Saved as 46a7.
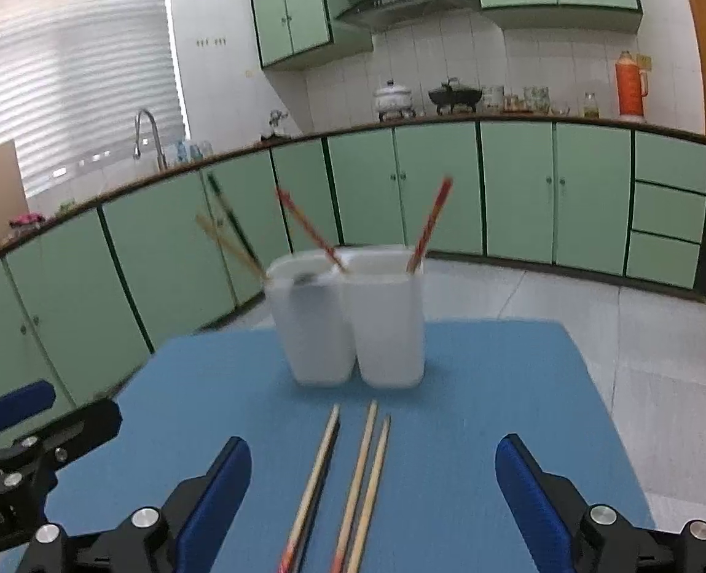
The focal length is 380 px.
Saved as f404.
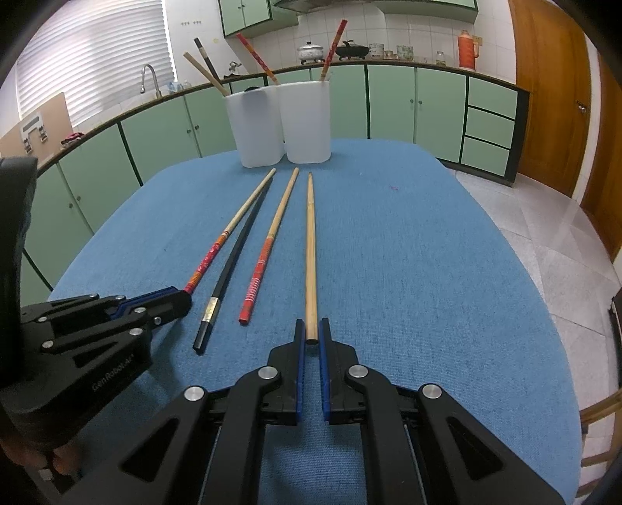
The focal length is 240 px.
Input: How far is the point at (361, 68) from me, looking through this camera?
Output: approximately 1.27 m
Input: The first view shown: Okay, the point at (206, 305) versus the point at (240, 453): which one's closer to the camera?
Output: the point at (240, 453)
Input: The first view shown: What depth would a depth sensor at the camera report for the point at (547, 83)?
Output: approximately 1.73 m
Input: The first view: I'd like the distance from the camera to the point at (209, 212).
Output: approximately 1.60 m
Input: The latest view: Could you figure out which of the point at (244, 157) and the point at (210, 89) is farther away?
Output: the point at (210, 89)
